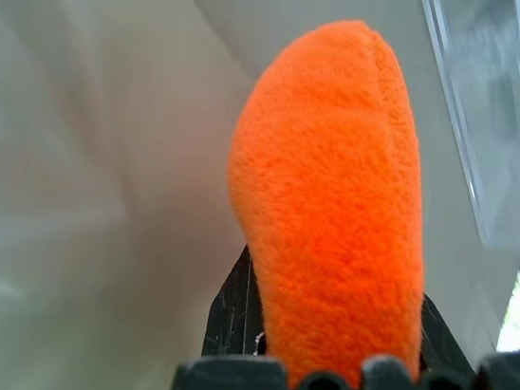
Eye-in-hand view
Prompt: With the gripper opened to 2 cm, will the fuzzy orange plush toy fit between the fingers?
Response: No.

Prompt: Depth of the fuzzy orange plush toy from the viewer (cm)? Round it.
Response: 6

